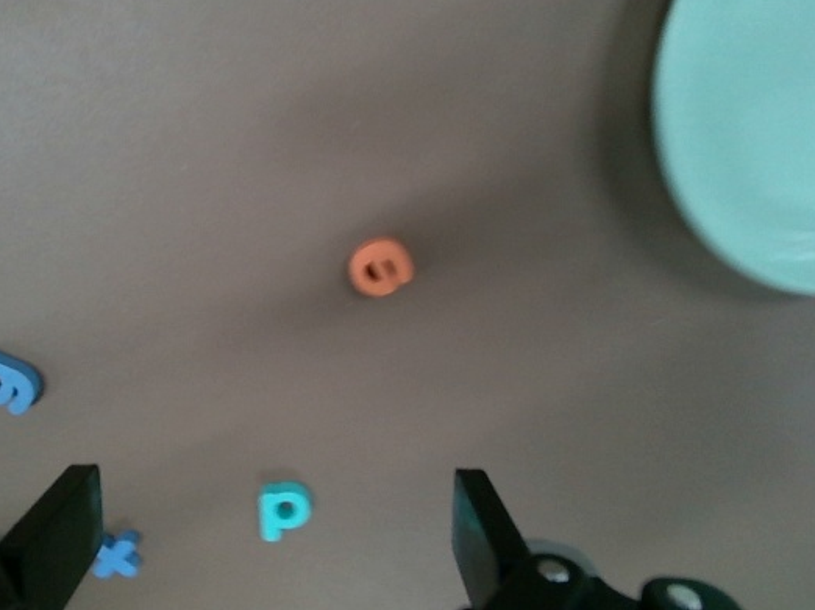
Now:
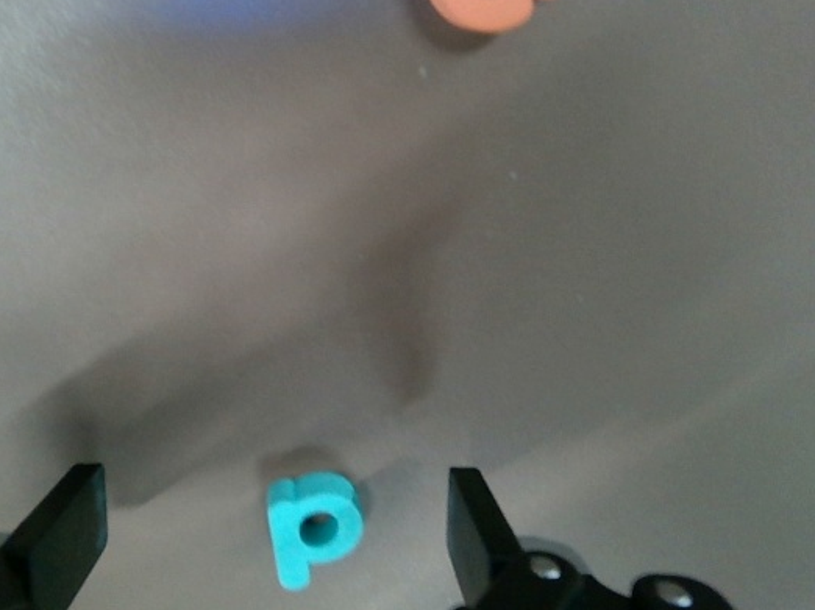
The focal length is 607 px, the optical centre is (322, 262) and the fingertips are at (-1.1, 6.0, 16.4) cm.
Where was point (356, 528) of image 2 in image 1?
[307, 511]
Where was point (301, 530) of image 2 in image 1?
[276, 510]
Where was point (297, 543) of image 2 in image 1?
[274, 517]
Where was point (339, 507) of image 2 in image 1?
[297, 499]
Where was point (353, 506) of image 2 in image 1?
[305, 499]
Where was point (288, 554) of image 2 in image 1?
[268, 522]
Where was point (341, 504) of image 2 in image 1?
[298, 498]
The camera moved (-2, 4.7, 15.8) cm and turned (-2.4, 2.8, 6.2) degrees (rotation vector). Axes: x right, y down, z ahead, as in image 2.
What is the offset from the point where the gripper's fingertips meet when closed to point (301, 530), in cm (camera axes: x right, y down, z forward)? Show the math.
Same point in image 1: (276, 510)
Lens distortion: small
Without the rotation = (276, 510) rotated by (2.4, -2.8, -6.2) degrees = (272, 487)
Parallax in y = 487 - 530 = -43 px
Pixels from centre = 487 - 262 = 225 px
Depth = (focal length * move down - pixels from centre * move ahead) / parallax = (607 * 4.7 - 225 * 15.8) / (-43) = (2852.9 - 3555) / (-43) = -702.1 / (-43) = 16.3 cm
Right of the camera = (x - centre x) * depth / focal length = (301 - 322) * 16.3 / 607 = -0.6 cm
Down from the camera = (y - centre y) * depth / focal length = (530 - 262) * 16.3 / 607 = 7.2 cm
From the fingertips = (right, down, depth) - fingertips = (-0.6, 7.2, 16.3) - (-1.1, 6.0, 16.4) = (0.5, 1.2, -0.1) cm
Is that point where the fingertips would close? maybe
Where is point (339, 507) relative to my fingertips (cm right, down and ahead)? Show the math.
Same point in image 1: (297, 499)
Lens distortion: small
Without the rotation = (297, 499) rotated by (2.4, -2.8, -6.2) degrees = (292, 474)
Parallax in x = 292 - 339 = -47 px
Pixels from centre = 292 - 322 = -30 px
Depth = (focal length * move right - pixels from centre * move ahead) / parallax = (607 * (-2) - (-30) * 15.8) / (-47) = (-1214 - (-474)) / (-47) = -740 / (-47) = 15.7 cm
Right of the camera = (x - centre x) * depth / focal length = (339 - 322) * 15.7 / 607 = 0.4 cm
Down from the camera = (y - centre y) * depth / focal length = (507 - 262) * 15.7 / 607 = 6.3 cm
From the fingertips = (right, down, depth) - fingertips = (0.4, 6.3, 15.7) - (-1.1, 6.0, 16.4) = (1.5, 0.3, -0.7) cm
Is that point where the fingertips would close? yes
